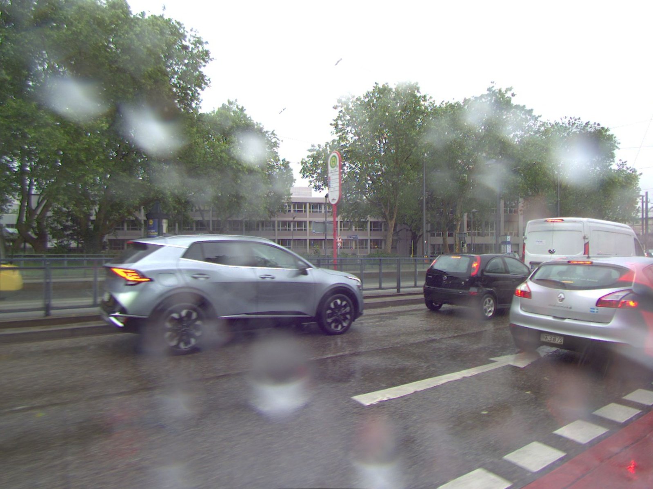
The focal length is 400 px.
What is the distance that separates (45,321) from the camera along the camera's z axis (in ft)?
22.0

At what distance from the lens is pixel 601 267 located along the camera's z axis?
491 centimetres

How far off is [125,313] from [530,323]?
17.5 feet

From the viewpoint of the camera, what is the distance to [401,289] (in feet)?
38.9

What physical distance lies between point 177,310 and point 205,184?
30971 mm

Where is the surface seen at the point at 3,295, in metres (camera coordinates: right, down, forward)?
(-5.34, 0.81, 6.58)

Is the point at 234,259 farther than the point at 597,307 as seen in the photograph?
Yes

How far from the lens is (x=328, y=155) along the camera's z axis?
1091 cm

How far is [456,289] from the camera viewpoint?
8993mm

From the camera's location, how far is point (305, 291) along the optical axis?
6.75m

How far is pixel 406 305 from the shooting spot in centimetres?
1010

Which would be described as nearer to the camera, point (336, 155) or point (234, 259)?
point (234, 259)

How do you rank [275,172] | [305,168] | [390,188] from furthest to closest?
[275,172] > [305,168] > [390,188]

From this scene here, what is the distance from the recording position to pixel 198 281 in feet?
18.6

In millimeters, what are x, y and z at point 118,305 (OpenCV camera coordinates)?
(-2739, 766, 5266)

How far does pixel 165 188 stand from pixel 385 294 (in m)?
22.1

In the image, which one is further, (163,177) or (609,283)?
(163,177)

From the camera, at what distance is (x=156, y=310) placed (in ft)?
17.7

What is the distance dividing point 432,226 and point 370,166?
28.2 metres

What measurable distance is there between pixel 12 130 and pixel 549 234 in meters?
27.6

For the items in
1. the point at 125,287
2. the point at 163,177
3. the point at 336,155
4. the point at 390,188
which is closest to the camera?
the point at 125,287

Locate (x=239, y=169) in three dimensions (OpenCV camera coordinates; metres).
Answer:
(-7.06, -5.86, 32.61)

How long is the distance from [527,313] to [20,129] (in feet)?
91.6
